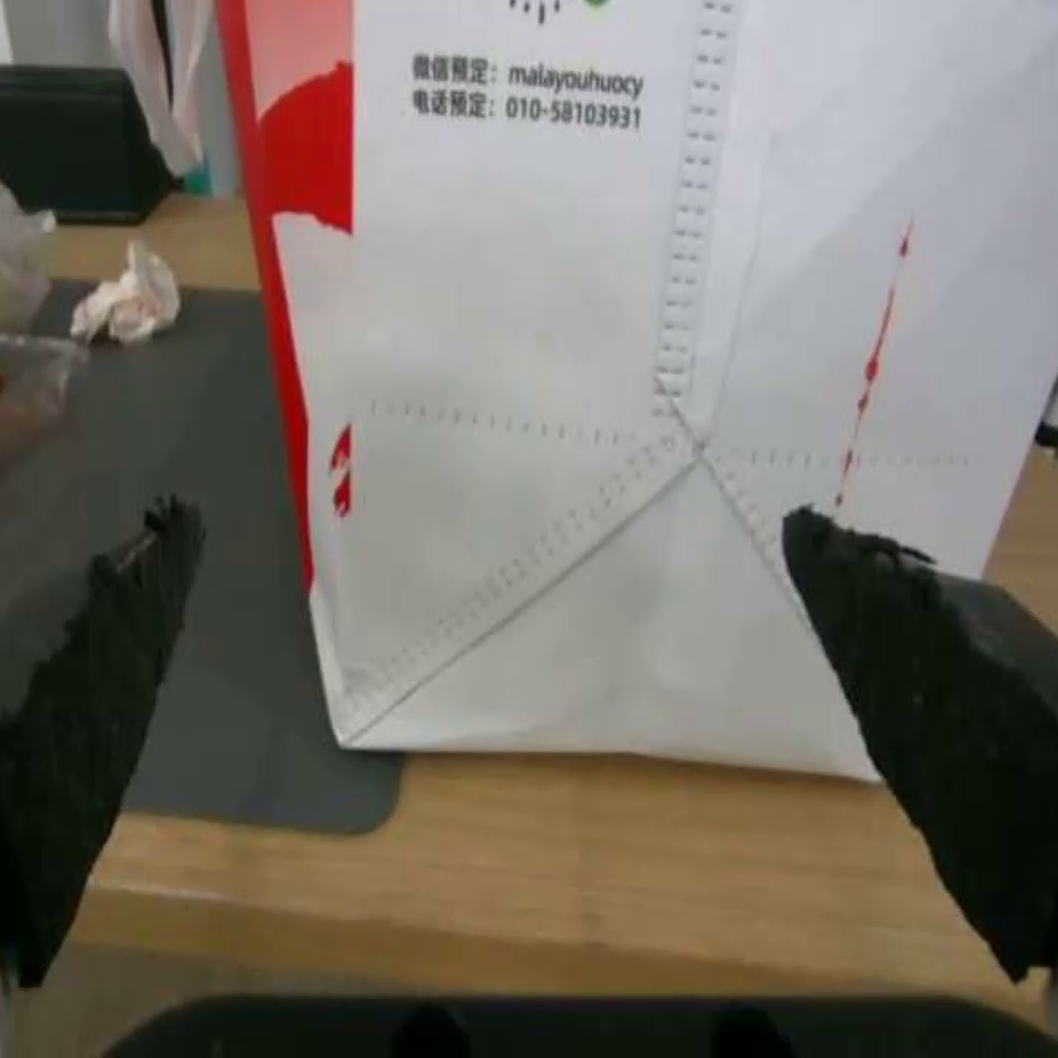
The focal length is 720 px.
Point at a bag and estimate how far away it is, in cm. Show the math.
Position in the image: (644, 366)
Edge pixels: (285, 390), (1051, 390)
Size in pixels = 1051 - 285 = 766 px
Real size ~ 22.0 cm
Distance = focal length * real size / size in pixels = 720 * 22.0 / 766 = 20.7 cm
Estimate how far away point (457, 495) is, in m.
0.213
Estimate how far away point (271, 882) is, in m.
0.226
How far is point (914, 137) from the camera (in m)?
0.173
